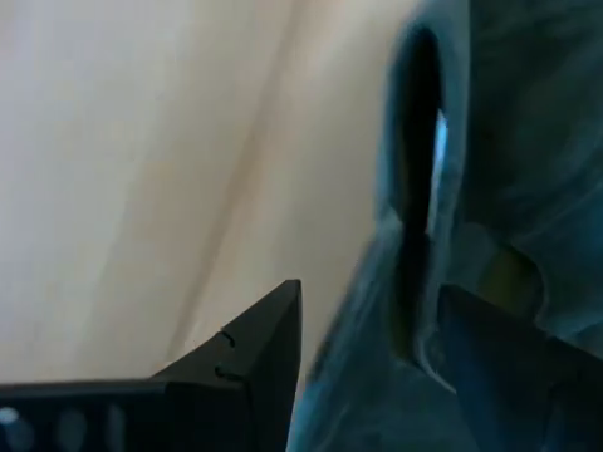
pixel (x=544, y=152) depth estimate (metres):
0.166
pixel (x=181, y=60) depth value (metres):
0.156
pixel (x=601, y=88) or pixel (x=200, y=352) farther away:
pixel (x=601, y=88)
depth of pixel (x=255, y=34) (metres):
0.157
pixel (x=323, y=259) depth estimate (metres):
0.168
pixel (x=351, y=139) camera range (metres):
0.164
